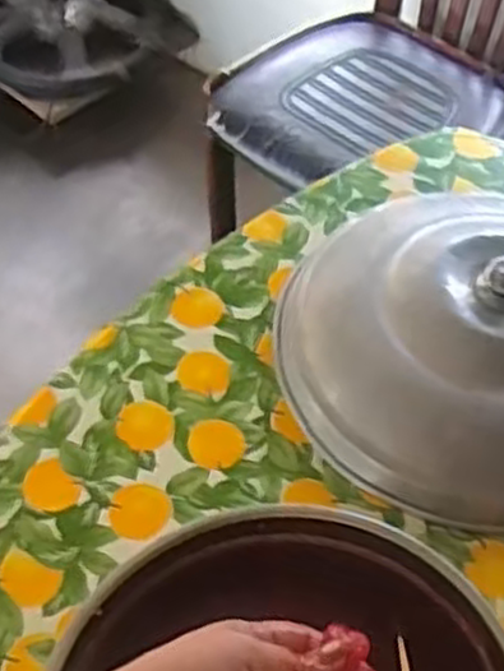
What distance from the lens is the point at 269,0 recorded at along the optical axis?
206.4cm

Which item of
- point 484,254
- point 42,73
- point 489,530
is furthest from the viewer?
point 42,73

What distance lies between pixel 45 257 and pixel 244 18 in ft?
2.295

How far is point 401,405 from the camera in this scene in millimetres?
735

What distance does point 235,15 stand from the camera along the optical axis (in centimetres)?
211.1

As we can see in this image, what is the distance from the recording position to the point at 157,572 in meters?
0.551

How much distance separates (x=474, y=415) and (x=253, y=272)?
0.267 meters

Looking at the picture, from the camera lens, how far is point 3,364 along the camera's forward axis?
176.1 centimetres

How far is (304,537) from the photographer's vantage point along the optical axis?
0.568m

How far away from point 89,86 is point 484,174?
1.184 meters

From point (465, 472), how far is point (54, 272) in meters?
1.288

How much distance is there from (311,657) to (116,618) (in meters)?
0.129

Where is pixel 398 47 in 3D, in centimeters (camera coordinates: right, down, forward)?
(25.4, -48.8, 163.8)

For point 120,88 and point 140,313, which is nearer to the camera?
point 140,313

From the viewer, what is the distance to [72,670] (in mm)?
522

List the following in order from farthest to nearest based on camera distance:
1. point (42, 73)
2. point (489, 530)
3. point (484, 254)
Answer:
point (42, 73) → point (484, 254) → point (489, 530)

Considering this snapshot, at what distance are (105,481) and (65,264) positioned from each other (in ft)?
3.887

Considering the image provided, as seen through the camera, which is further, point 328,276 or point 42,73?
point 42,73

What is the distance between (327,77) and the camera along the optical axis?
1.527 meters

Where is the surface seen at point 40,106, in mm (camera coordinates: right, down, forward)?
(-414, -445, 1937)

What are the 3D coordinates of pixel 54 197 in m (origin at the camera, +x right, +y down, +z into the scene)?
(-0.398, -0.275, 1.966)

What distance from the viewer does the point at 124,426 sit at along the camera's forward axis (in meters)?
0.775

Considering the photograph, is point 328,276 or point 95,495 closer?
point 95,495
